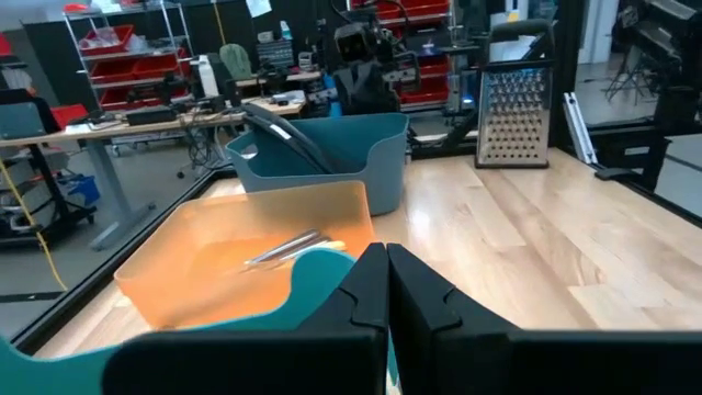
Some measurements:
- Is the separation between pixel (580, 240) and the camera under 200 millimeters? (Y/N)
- N
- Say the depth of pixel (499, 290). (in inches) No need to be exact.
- 14 inches
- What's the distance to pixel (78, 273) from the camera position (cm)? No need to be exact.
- 228 centimeters
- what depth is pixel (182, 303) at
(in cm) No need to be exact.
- 37 centimeters
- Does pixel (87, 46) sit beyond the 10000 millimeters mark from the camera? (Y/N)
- N
